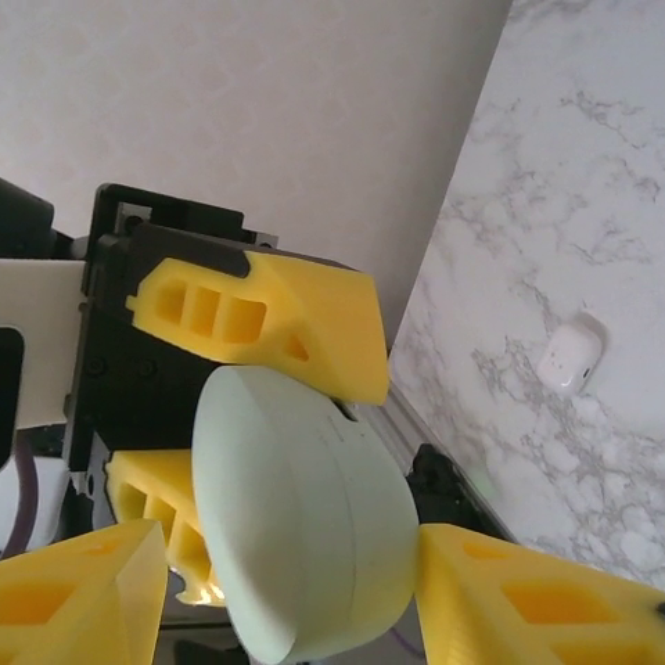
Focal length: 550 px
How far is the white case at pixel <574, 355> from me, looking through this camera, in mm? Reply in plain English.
The white case at pixel <574, 355> is at a depth of 446 millimeters.

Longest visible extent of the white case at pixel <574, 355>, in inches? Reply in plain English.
Taking its longest dimension, the white case at pixel <574, 355> measures about 2.4 inches.

